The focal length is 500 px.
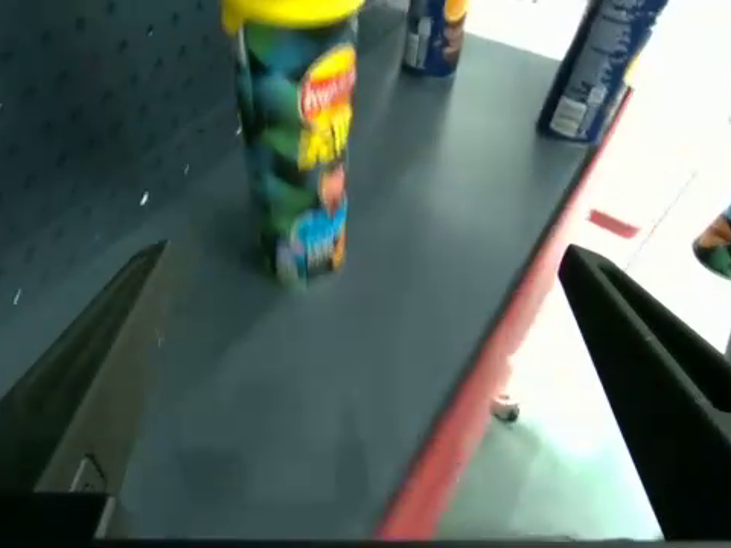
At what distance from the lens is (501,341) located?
0.360 meters

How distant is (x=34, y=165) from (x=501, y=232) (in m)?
0.353

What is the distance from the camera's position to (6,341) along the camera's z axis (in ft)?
1.096

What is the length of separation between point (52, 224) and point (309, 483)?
258 mm

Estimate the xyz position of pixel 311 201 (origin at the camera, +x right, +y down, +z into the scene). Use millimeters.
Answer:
(-35, -46, 317)

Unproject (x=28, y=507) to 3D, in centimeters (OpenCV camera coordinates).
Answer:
(-4.2, 2.9, 5.8)

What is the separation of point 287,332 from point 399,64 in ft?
1.341

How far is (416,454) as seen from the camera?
299mm

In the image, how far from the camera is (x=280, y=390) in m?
0.322

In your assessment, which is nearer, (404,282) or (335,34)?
(335,34)

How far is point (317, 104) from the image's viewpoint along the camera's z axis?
10.49 inches

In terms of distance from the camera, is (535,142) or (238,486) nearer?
(238,486)

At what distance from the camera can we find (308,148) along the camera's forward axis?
28.6cm

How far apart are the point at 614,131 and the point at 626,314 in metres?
0.509

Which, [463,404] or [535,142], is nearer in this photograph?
[463,404]

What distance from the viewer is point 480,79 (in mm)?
595

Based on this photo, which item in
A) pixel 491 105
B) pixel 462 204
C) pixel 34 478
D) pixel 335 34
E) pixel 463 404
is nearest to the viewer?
pixel 34 478

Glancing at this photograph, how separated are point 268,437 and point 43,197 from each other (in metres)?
0.228

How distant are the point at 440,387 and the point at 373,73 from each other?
415mm

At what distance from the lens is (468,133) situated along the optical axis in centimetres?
52.1

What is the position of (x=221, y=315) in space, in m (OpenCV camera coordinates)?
(-0.106, 0.031, 0.358)

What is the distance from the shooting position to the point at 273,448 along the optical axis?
29.7 centimetres

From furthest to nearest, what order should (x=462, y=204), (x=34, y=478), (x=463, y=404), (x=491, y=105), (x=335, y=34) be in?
(x=491, y=105) → (x=462, y=204) → (x=463, y=404) → (x=335, y=34) → (x=34, y=478)
